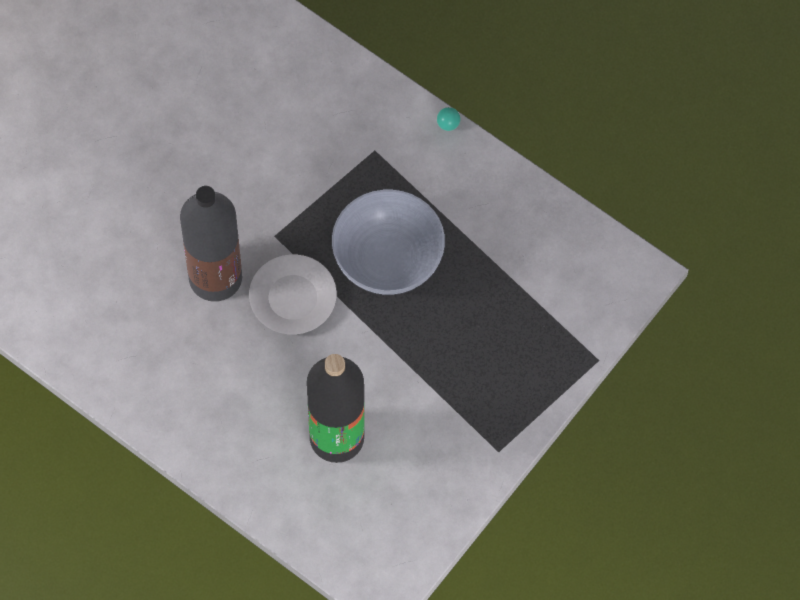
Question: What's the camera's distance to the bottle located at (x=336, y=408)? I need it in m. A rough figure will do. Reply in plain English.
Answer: The depth is 4.3 m.

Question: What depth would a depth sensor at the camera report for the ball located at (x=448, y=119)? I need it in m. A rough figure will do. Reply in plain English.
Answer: Roughly 4.7 m.

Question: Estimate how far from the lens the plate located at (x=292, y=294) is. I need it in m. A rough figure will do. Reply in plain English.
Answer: I'd estimate 4.6 m.

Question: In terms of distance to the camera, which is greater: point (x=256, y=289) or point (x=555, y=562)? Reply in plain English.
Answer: Point (x=555, y=562) sits farther back.

